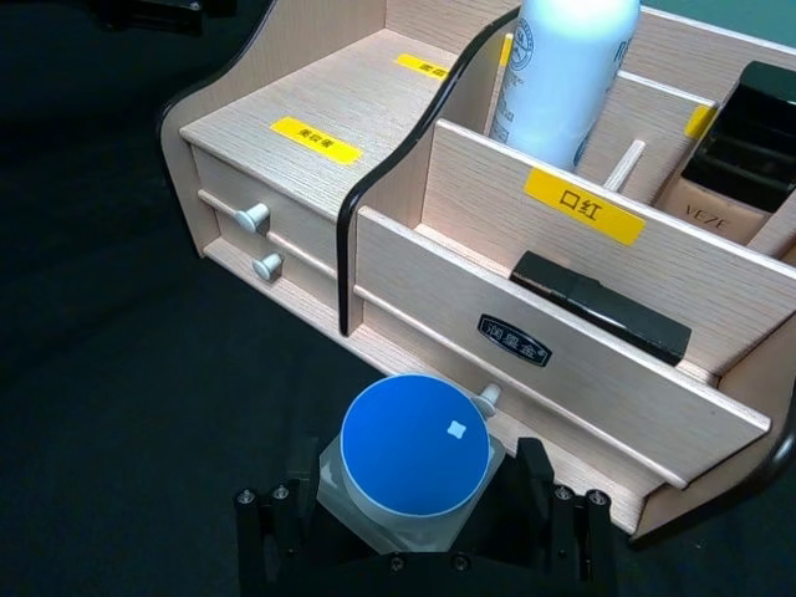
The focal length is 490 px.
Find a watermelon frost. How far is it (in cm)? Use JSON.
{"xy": [414, 448], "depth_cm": 17.2}
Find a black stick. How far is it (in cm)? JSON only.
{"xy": [602, 305], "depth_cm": 20.8}
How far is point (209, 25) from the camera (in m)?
0.507
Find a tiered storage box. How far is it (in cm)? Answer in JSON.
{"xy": [585, 374], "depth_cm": 17.8}
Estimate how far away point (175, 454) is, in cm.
21.9
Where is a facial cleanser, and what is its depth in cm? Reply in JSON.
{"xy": [560, 75], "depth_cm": 18.5}
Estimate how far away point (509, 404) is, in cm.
22.6
